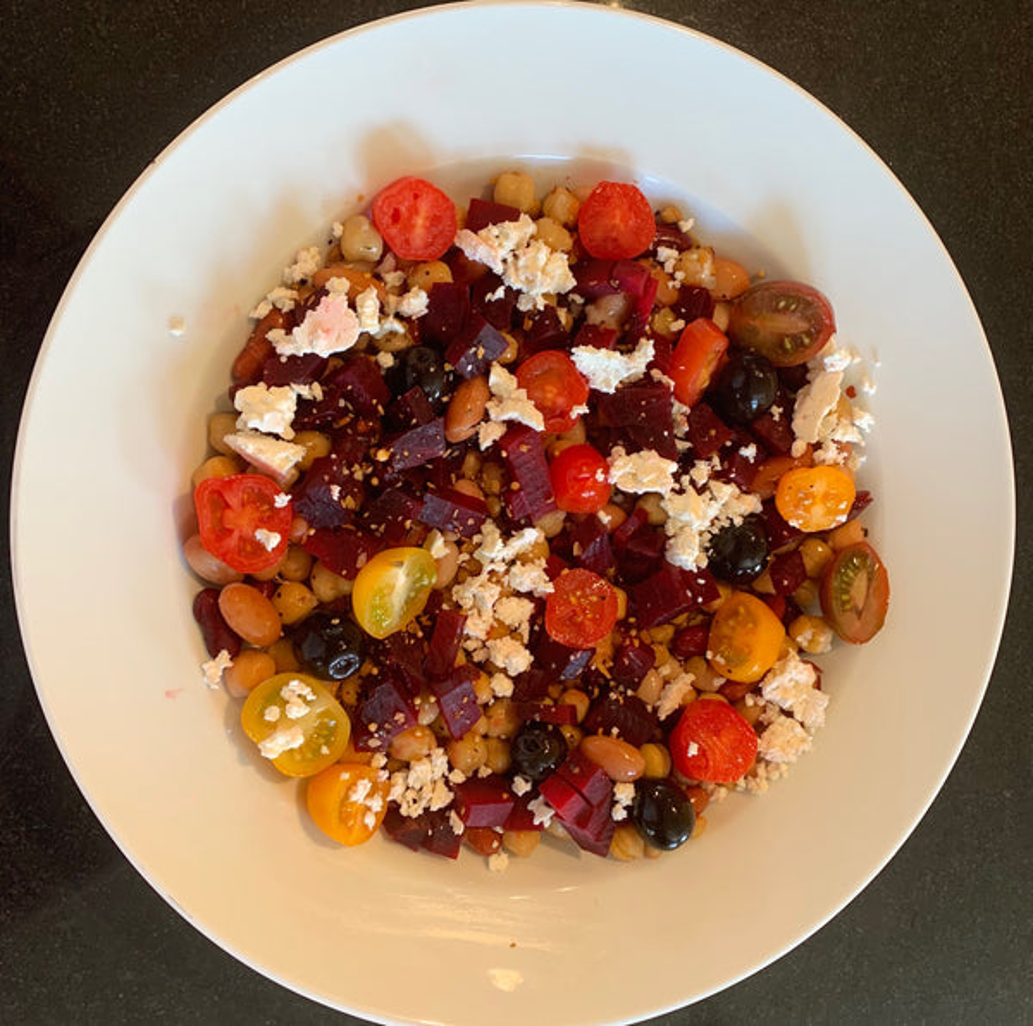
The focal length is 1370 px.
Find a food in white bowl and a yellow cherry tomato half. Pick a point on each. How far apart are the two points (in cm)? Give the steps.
Food in white bowl: at (531, 522), depth ~ 39.3 cm
Yellow cherry tomato half: at (296, 723), depth ~ 36.9 cm
Offset across the image ~ 8.3 cm
Depth offset = 39.3 - 36.9 = 2.4 cm
Straight-line distance = sqrt(offset across the image**2 + depth offset**2) = sqrt(8.3**2 + 2.4**2) = 8.6 cm
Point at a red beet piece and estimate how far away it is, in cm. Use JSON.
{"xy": [527, 474], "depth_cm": 38.4}
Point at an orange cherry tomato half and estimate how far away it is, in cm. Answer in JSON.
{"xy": [782, 321], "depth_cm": 38.5}
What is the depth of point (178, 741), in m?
0.36
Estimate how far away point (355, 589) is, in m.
0.38
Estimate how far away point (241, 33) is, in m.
0.40
